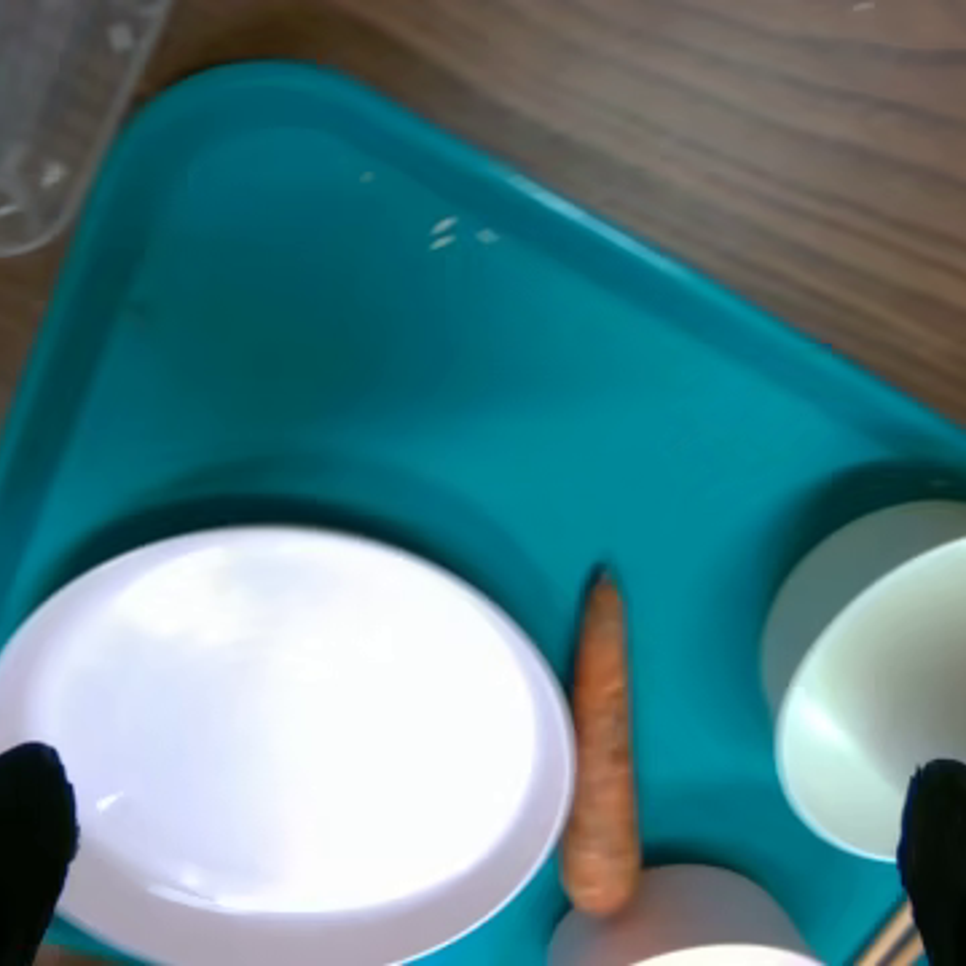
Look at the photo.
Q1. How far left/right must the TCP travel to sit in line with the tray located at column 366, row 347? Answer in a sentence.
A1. The TCP must translate sideways to align with the tray located at column 366, row 347, by 3.4 cm to the left.

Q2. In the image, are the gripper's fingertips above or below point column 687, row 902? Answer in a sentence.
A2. The gripper's fingertips appear above point column 687, row 902 in the image.

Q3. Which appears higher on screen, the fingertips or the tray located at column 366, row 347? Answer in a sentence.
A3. In the shot, the tray located at column 366, row 347 appears higher than the fingertips.

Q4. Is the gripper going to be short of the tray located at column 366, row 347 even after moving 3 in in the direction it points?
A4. yes

